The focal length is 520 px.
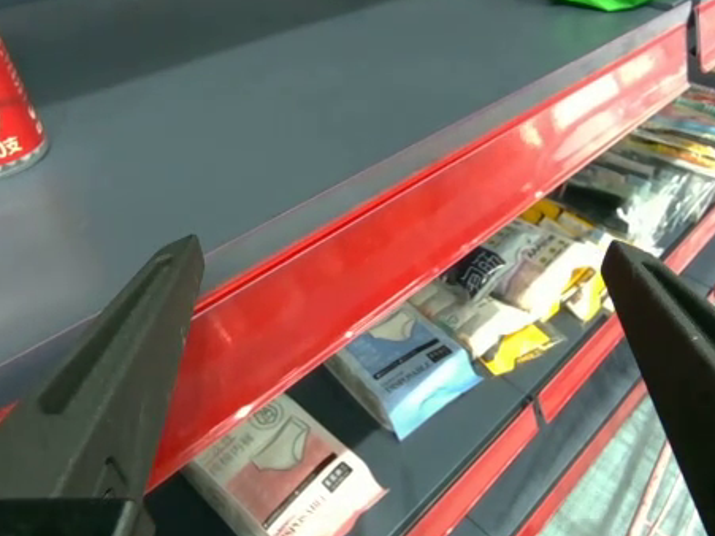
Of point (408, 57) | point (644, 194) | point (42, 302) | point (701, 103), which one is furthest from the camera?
point (701, 103)

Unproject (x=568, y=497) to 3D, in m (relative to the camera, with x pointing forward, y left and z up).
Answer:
(0.950, -0.394, -0.429)

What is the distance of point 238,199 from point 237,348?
0.173 ft

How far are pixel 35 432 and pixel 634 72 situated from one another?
31.3 centimetres

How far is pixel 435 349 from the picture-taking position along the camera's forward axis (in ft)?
1.902

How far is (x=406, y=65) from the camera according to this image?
25.8 centimetres

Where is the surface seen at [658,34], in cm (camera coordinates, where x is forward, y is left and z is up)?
(29.4, -17.2, 13.3)

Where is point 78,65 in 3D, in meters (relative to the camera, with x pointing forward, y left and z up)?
(0.268, 0.143, 0.103)

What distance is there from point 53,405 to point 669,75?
13.90 inches

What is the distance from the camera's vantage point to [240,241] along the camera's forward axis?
6.27 inches

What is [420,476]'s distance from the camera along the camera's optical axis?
1.732ft

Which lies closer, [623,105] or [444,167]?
[444,167]

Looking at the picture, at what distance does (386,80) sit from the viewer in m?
0.246

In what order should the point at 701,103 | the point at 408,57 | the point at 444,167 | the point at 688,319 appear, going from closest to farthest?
the point at 688,319, the point at 444,167, the point at 408,57, the point at 701,103

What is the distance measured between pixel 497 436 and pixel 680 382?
511mm

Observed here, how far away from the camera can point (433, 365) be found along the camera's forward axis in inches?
22.32

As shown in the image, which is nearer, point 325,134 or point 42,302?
point 42,302

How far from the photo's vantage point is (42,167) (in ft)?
0.649

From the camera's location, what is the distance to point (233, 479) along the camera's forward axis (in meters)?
0.477

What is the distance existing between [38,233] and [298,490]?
37.3 cm

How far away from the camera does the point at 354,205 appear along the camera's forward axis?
17.8 cm

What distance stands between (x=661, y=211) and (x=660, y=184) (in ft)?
0.170

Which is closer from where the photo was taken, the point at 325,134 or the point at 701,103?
the point at 325,134
